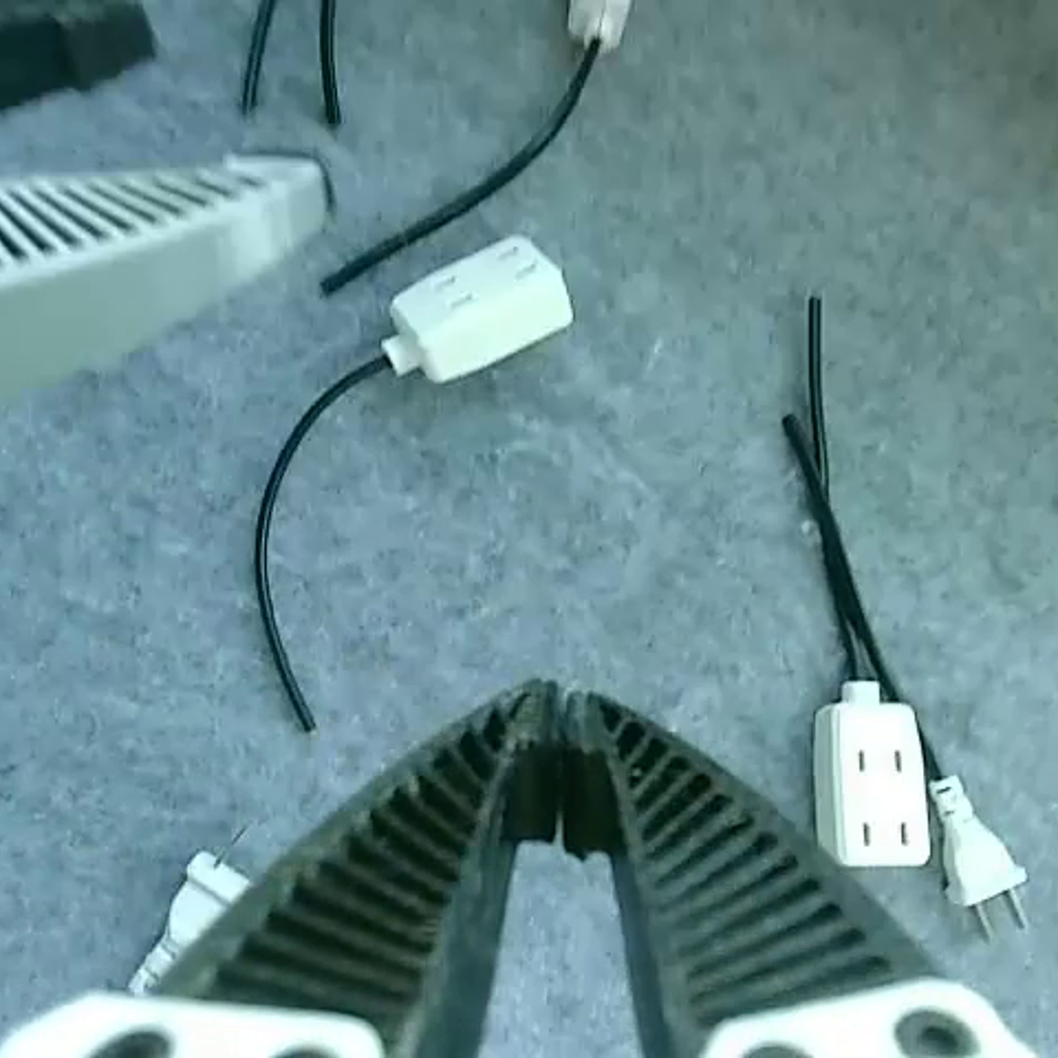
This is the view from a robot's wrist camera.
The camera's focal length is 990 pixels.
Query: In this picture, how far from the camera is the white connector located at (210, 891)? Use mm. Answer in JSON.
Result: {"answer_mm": 270}
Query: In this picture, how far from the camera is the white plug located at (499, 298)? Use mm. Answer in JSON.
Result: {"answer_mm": 291}
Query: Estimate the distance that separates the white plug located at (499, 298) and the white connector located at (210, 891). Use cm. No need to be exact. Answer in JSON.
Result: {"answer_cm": 18}
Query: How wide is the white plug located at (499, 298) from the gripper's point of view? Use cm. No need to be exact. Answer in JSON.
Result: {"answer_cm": 3}
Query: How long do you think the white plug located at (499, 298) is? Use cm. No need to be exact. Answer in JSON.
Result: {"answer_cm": 6}
